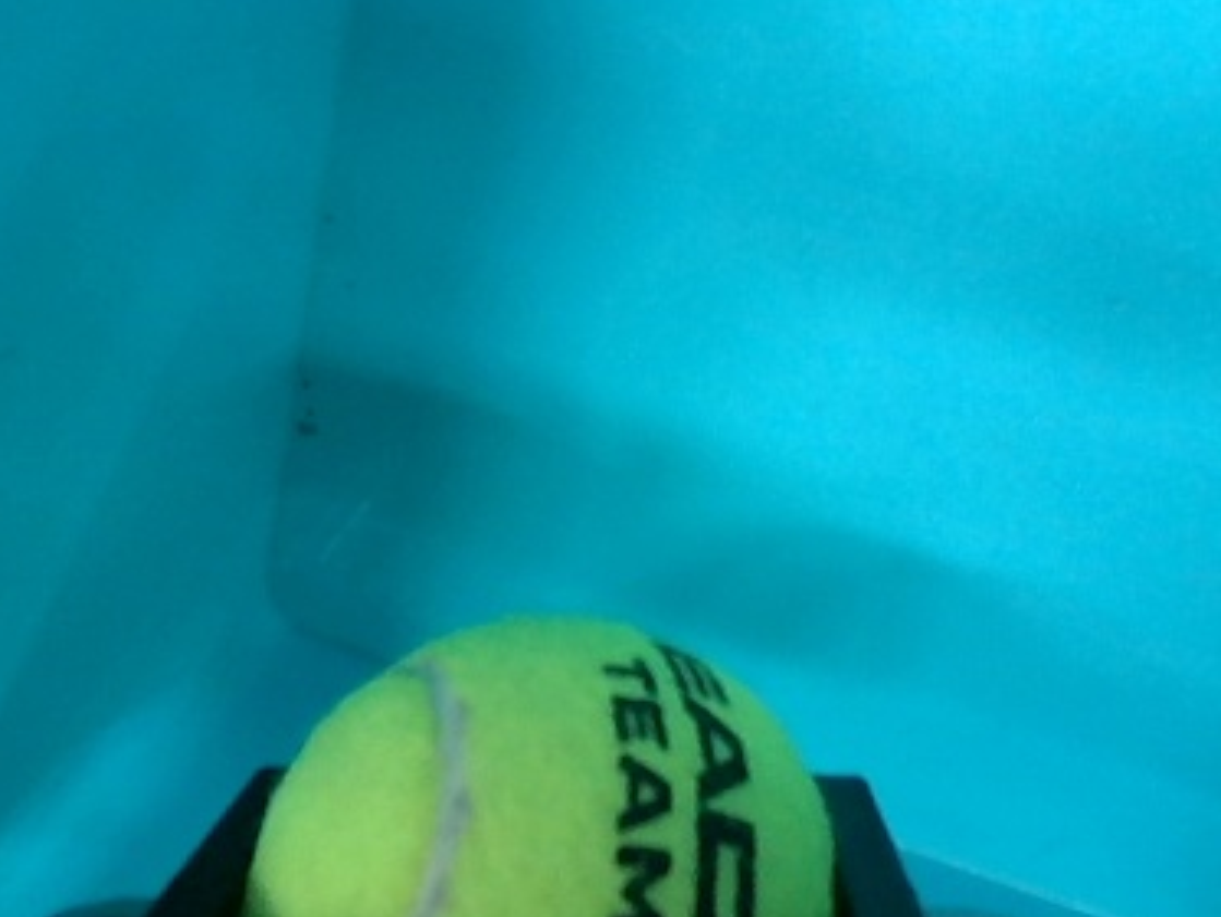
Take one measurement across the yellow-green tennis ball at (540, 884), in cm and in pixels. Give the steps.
Physical size ≈ 5.6 cm
Opposite edges: (250, 884), (829, 884)
Apparent size = 829 - 250 = 579 px
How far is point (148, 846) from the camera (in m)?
0.179
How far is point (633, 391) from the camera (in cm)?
19.0
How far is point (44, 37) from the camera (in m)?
0.121
